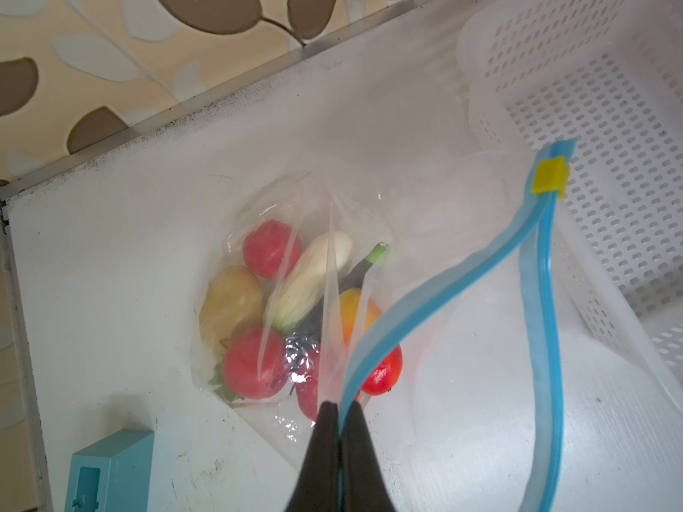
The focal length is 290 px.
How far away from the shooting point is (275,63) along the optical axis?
402 millimetres

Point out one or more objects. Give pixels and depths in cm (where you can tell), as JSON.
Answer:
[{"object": "tan potato", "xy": [229, 301], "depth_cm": 29.3}, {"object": "mango", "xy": [351, 308]}, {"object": "white perforated basket", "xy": [641, 133], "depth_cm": 31.7}, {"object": "blue zipper", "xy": [432, 293]}, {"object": "yellow slider", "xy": [550, 176], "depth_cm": 11.0}, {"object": "dark eggplant", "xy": [360, 274]}]

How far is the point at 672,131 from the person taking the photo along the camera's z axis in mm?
313

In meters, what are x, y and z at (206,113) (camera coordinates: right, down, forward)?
(-0.184, -0.182, 0.389)

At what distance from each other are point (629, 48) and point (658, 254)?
223mm

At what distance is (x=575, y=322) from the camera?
0.300 meters

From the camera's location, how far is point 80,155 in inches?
16.61

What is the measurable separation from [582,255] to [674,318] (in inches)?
6.98

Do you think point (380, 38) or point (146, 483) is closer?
point (146, 483)

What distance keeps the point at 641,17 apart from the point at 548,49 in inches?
4.11

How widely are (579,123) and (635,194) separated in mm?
94

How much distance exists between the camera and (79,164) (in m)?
0.420

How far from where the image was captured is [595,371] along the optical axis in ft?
0.957

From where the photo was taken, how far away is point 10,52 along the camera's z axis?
0.292 metres

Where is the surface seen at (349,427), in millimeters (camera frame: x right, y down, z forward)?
(2, 44, 79)

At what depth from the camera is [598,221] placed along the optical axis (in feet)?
1.013

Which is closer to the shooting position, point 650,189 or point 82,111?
point 650,189

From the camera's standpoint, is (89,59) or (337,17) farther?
(337,17)
